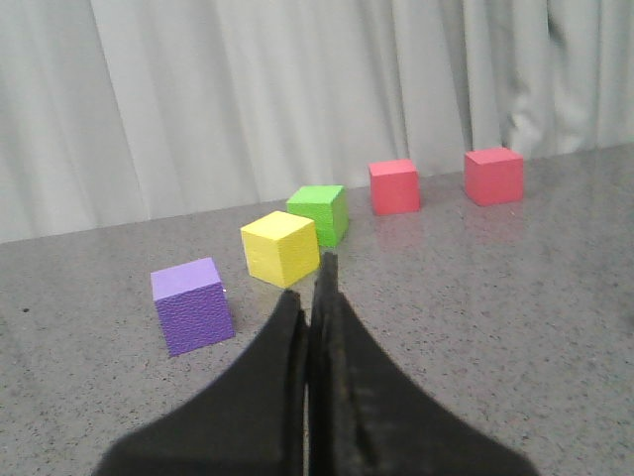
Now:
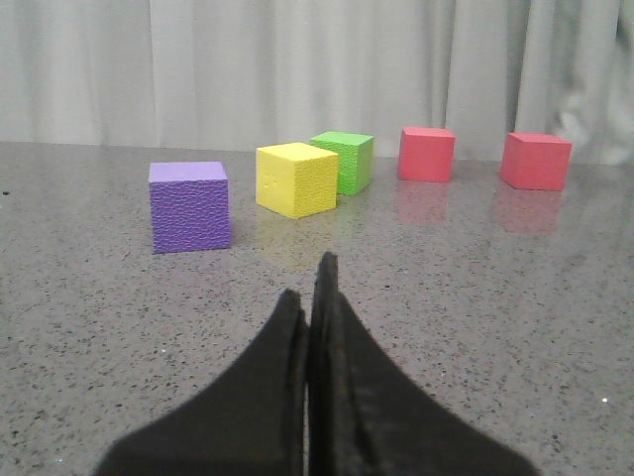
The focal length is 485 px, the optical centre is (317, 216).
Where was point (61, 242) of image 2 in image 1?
[88, 360]
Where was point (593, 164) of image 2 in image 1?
[551, 155]
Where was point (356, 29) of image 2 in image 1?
[309, 80]
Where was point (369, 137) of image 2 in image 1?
[339, 188]
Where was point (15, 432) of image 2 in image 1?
out of view
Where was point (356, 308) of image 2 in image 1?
hidden
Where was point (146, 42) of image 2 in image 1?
[118, 129]
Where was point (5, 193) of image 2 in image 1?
[25, 311]
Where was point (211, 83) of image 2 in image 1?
[186, 154]
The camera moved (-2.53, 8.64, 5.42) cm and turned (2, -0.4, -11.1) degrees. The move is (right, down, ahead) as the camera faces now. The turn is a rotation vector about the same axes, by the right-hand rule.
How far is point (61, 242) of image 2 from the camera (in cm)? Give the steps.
In image 1: (88, 360)
Lens distortion: small
Without the rotation = (88, 360) rotated by (-2, 0.4, 11.1) degrees = (65, 331)
Disparity in y = 331 - 242 = 89 px
Pixels from centre = 331 - 216 = 115 px
Depth = (focal length × move down - pixels from centre × move ahead) / disparity = (485 × 8.64 - 115 × 5.42) / 89 = (4190.4 - 623.3) / 89 = 3567.1 / 89 = 40.1 cm
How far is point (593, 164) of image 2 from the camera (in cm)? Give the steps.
In image 1: (551, 155)
Lens distortion: small
Without the rotation = (551, 155) rotated by (-2, 0.4, 11.1) degrees = (560, 218)
Disparity in y = 218 - 164 = 54 px
Pixels from centre = 218 - 216 = 2 px
Depth = (focal length × move down - pixels from centre × move ahead) / disparity = (485 × 8.64 - 2 × 5.42) / 54 = (4190.4 - 10.84) / 54 = 4179.56 / 54 = 77.4 cm
